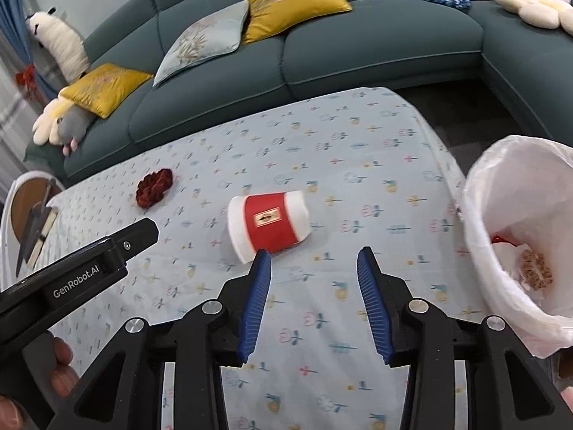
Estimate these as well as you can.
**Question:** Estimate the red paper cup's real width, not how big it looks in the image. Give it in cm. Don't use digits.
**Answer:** Nine centimetres

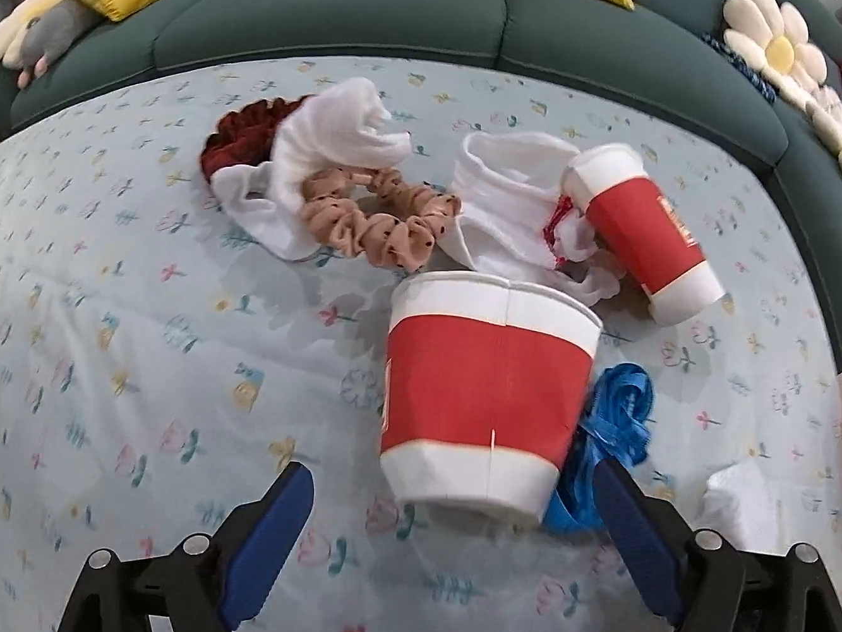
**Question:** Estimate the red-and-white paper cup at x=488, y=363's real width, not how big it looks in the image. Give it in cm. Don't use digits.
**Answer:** Seven centimetres

